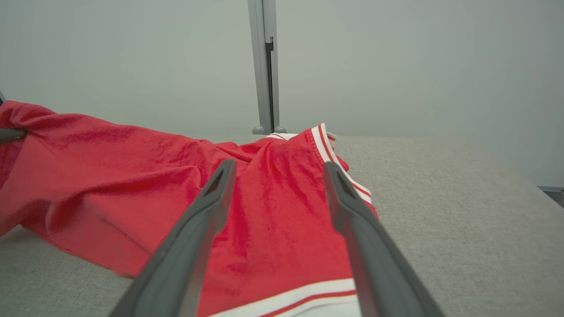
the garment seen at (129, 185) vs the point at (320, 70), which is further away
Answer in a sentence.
Looking at the garment seen at (129, 185) and the point at (320, 70), the one further back is the point at (320, 70).
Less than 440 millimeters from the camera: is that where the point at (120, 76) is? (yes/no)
no
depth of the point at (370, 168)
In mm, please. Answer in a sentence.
Seen from the camera, the point at (370, 168) lies at a depth of 319 millimeters.
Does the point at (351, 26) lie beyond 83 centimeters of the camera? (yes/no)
no
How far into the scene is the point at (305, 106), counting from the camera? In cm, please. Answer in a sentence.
The z-distance from the camera to the point at (305, 106) is 67.7 centimeters.
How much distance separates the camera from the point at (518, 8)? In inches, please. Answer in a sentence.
The point at (518, 8) appears at a camera distance of 18.3 inches.
